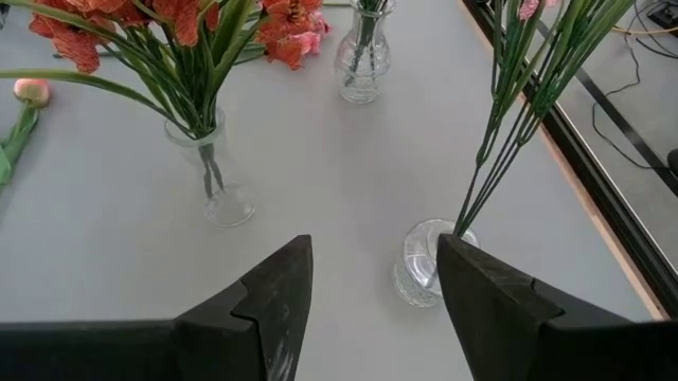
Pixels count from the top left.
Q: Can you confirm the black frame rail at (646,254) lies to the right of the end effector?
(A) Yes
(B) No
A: (A)
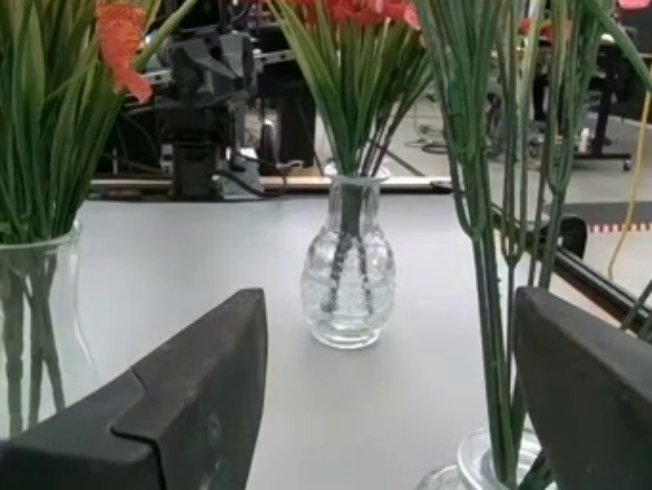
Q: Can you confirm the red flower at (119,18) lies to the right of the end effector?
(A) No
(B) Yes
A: (A)
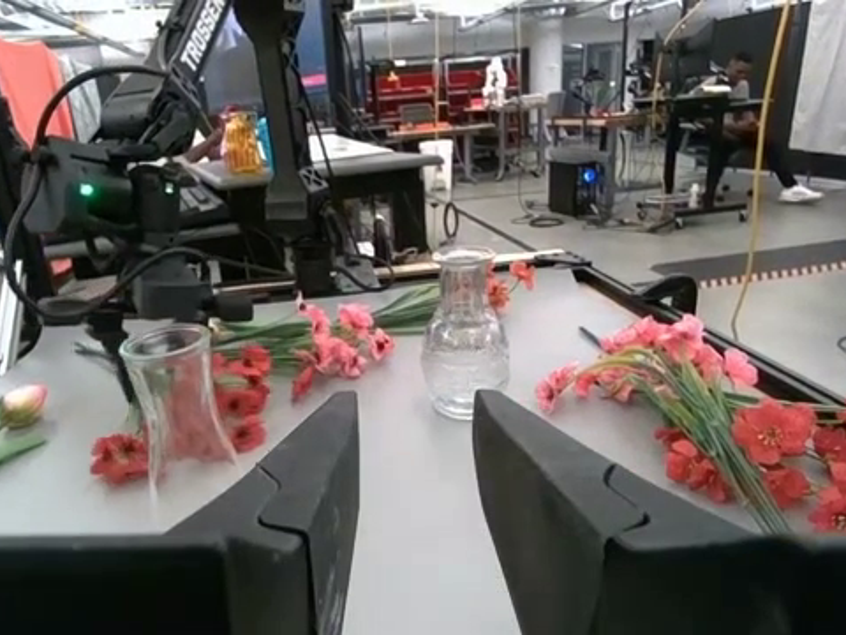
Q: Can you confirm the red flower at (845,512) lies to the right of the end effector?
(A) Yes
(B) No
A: (A)
